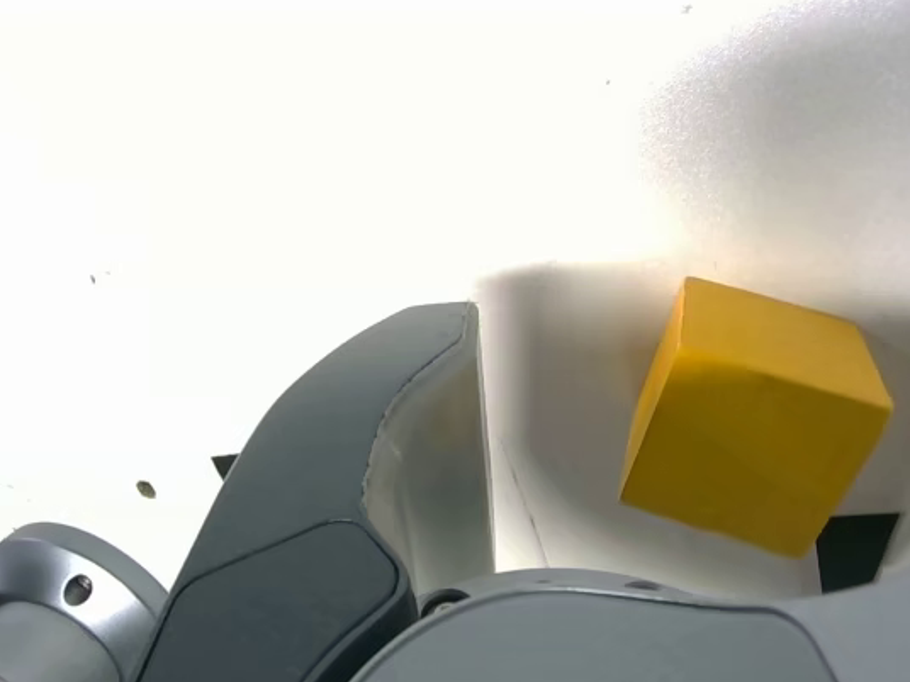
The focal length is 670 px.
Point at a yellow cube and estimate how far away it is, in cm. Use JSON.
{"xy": [764, 408], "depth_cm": 12.6}
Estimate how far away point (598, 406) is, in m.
0.182
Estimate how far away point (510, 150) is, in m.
0.157
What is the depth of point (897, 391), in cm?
15.6
